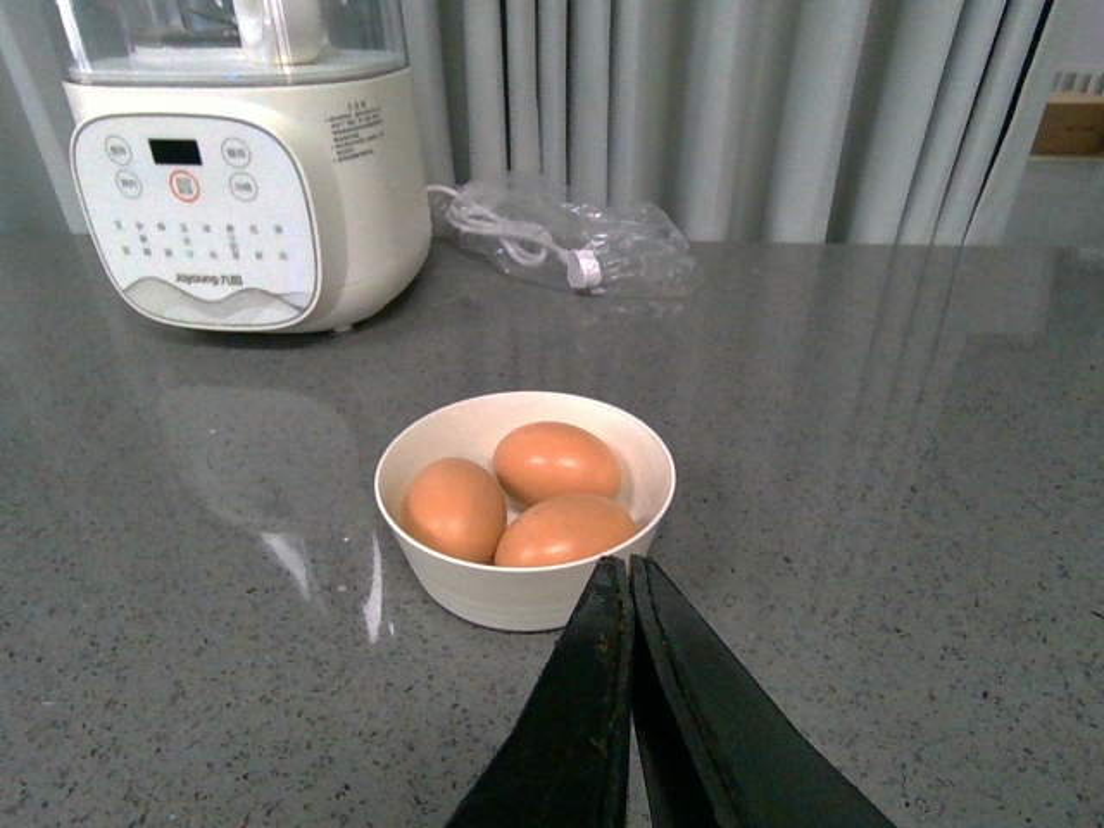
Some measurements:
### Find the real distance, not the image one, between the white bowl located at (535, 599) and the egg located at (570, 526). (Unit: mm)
29 mm

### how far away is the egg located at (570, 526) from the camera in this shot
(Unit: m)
0.249 m

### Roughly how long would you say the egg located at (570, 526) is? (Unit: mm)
50 mm

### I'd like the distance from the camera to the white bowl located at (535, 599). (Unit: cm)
24.0 cm

